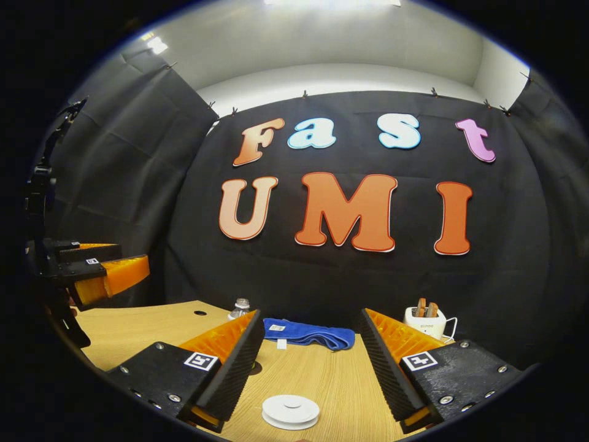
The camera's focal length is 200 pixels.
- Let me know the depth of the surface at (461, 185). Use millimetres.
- 495 mm.
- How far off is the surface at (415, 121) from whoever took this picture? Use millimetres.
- 661 mm.
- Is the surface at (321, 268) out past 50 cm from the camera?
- Yes.
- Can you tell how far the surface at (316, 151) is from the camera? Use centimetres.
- 79.4 cm.
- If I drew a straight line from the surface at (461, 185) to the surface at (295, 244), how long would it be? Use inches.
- 26.5 in.
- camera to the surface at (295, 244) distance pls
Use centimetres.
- 70.7 cm.
